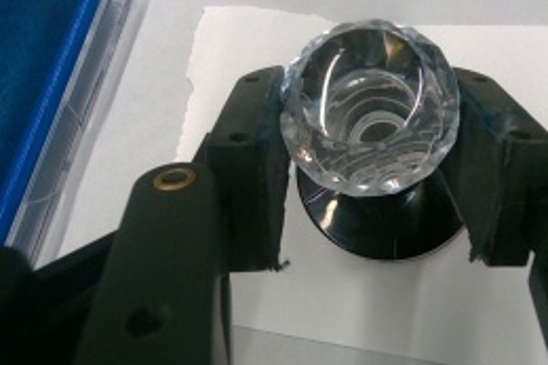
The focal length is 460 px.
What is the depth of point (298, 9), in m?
0.167
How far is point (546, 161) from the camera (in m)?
0.079
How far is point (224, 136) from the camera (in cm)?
8.3
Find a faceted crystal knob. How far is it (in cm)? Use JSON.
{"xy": [372, 95], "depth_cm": 9.8}
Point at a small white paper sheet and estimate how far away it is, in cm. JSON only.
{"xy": [439, 311], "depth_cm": 13.0}
